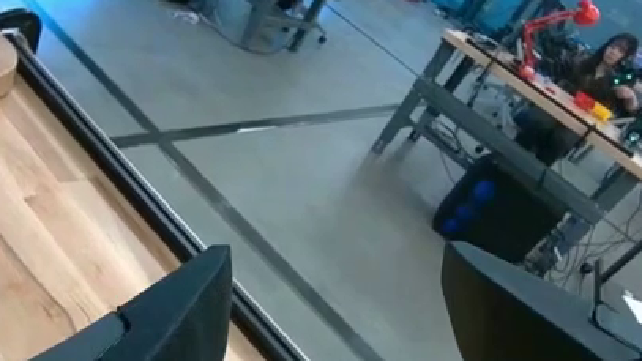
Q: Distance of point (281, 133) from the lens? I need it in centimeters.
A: 280.9
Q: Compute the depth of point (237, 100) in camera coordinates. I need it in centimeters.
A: 286.1
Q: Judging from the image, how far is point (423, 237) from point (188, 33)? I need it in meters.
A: 1.937
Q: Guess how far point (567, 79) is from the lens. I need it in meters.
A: 2.892
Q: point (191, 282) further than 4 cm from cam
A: yes
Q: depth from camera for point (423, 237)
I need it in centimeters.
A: 269.1
